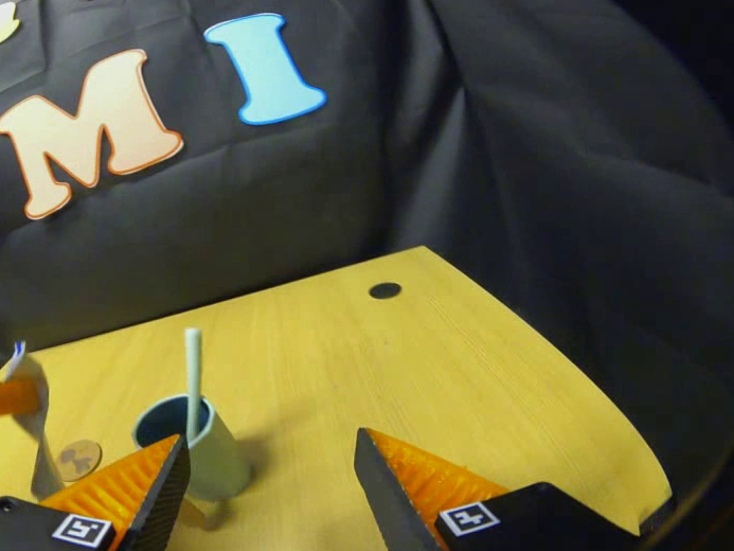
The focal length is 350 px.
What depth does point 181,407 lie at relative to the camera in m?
0.242

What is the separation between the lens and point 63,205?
462 mm

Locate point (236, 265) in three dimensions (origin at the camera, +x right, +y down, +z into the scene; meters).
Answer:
(-0.263, -0.025, 0.652)

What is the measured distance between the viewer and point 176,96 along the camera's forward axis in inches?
19.51

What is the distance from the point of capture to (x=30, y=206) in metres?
0.419

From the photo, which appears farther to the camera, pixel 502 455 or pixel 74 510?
pixel 502 455

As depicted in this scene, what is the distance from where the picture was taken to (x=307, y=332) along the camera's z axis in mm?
487

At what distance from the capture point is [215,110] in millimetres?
534

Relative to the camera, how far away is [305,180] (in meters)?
0.642

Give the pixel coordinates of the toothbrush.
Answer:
[193,373]

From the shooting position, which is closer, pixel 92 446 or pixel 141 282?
pixel 92 446

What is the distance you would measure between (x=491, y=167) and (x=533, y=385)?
1.998 feet

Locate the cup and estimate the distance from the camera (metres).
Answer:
[198,445], 0.193 metres

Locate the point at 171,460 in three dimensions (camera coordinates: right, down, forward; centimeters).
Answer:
(-7.3, 8.5, 10.0)

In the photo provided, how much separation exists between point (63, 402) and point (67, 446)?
0.144 meters

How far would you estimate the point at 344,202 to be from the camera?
27.14 inches

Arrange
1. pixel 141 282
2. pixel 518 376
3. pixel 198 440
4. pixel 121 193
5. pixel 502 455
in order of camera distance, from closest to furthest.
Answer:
pixel 198 440 → pixel 502 455 → pixel 518 376 → pixel 121 193 → pixel 141 282

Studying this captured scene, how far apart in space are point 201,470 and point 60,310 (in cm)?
65.2

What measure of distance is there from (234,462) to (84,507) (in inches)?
7.70
